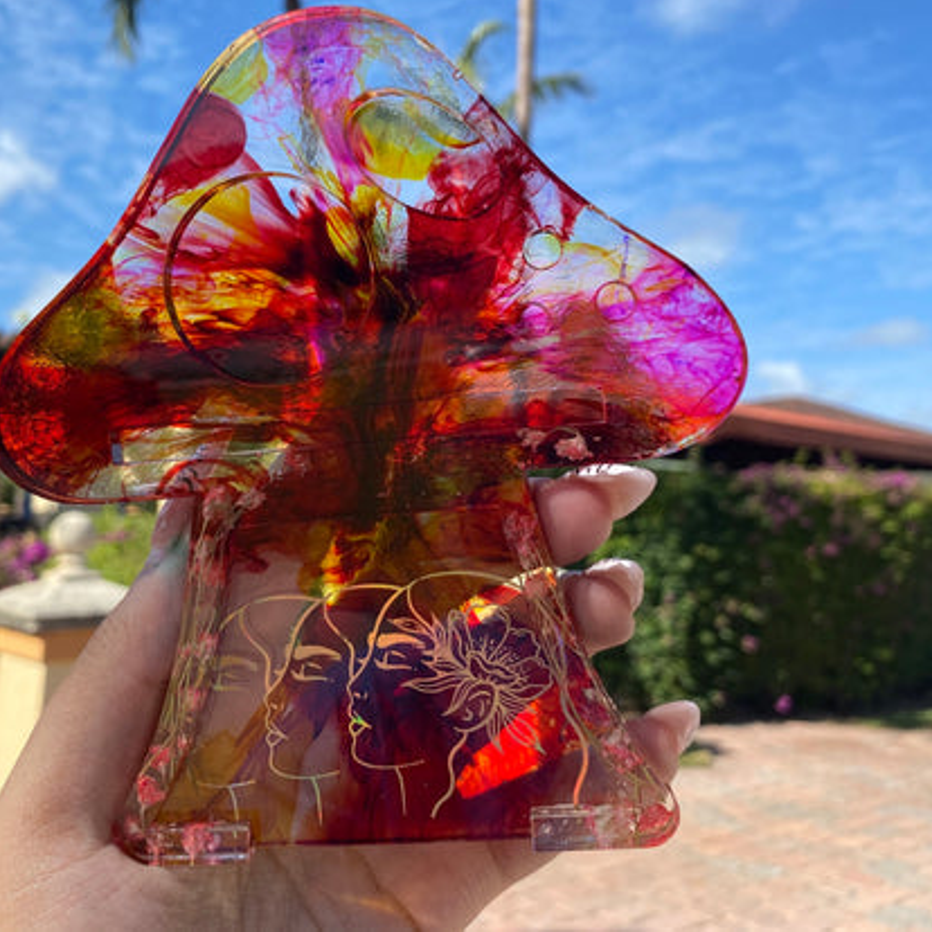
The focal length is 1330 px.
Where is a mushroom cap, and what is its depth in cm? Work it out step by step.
Pixel: (356, 291)
Opposite edges: (19, 338), (694, 278)
Size in the image = √((694 - 19)² + (338 - 278)²) = 678 px
Actual size ≈ 12.5 cm
Depth = focal length · actual size / size in the image = 1330 · 12.5 / 678 = 24.5 cm
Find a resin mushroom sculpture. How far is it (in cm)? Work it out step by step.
Pixel: (365, 446)
Opposite edges: (318, 14), (406, 838)
Size in the image = √((406 - 318)² + (838 - 14)²) = 829 px
Actual size ≈ 15.3 cm
Depth = focal length · actual size / size in the image = 1330 · 15.3 / 829 = 24.5 cm
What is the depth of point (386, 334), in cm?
24.5
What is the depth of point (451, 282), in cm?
24.5
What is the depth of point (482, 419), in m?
0.256
